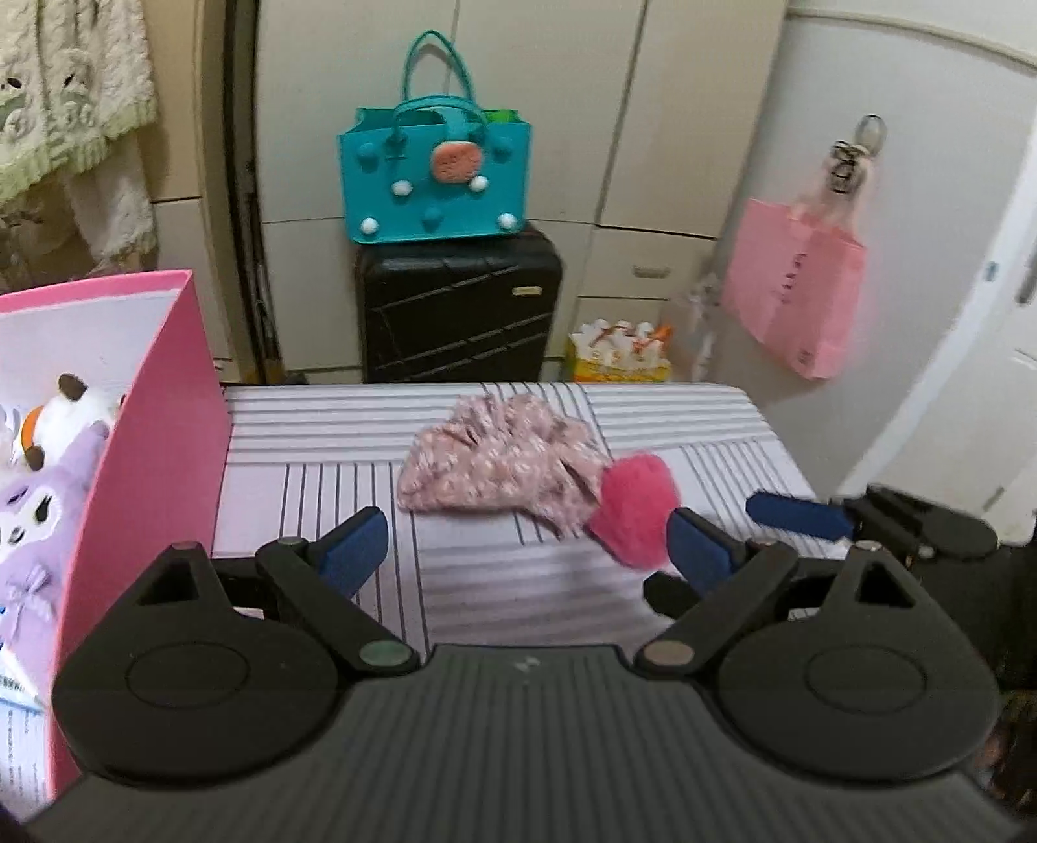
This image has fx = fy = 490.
farther from viewpoint the black suitcase vs the teal felt bag at pixel 430,168	black suitcase
the pink floral cloth aperture needed (centimetres)	5
the pink paper bag at pixel 797,270 distance from lens (centimetres)	76
